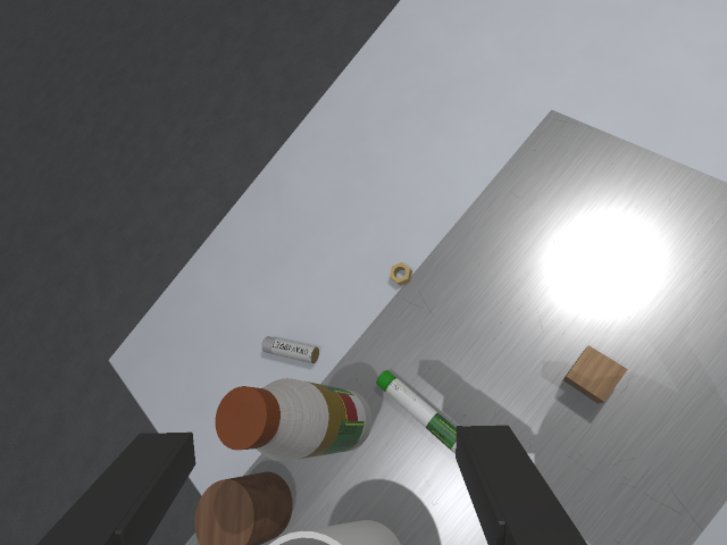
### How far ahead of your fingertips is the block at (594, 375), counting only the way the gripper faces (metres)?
Approximately 0.137 metres.

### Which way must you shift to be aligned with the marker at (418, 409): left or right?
Right.

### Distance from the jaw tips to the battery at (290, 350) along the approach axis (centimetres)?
Approximately 22.8 centimetres.

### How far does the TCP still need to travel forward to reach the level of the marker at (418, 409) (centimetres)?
Approximately 17.1 centimetres.

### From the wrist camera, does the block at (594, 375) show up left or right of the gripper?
Right.

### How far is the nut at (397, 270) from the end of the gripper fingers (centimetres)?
Approximately 24.5 centimetres.

